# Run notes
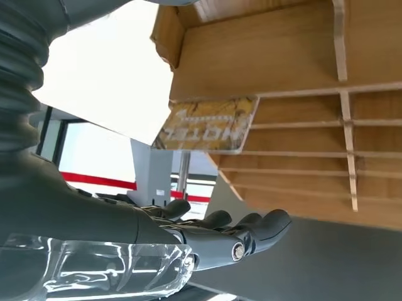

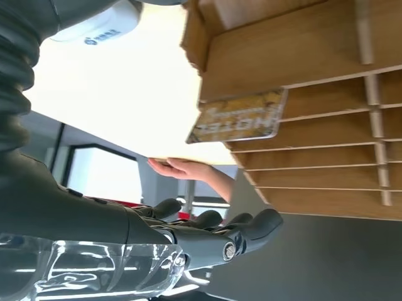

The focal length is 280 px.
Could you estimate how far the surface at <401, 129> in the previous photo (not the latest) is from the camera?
~14.9 cm
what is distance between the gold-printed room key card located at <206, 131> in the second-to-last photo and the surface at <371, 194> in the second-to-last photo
~13.1 cm
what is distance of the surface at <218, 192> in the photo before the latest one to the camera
~37.1 cm
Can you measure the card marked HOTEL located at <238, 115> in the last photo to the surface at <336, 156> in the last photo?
~9.0 cm
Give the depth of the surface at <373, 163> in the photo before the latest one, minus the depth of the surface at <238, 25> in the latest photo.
-2.6 cm
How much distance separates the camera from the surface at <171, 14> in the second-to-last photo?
~18.0 cm
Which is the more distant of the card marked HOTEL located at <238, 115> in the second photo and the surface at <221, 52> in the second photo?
The surface at <221, 52> in the second photo
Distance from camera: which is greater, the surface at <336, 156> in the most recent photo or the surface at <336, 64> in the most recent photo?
The surface at <336, 156> in the most recent photo
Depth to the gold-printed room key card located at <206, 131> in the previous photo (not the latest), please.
~15.2 cm
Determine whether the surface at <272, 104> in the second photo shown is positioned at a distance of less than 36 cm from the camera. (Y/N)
Y
